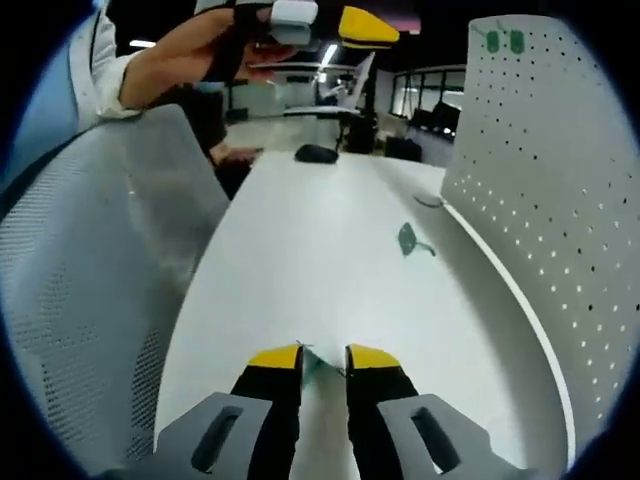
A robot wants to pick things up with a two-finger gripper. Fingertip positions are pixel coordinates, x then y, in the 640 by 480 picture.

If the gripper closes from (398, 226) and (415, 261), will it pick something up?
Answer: Yes

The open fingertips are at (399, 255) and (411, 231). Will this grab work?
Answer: No

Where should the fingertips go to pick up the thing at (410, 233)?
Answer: [[395, 228], [417, 259]]

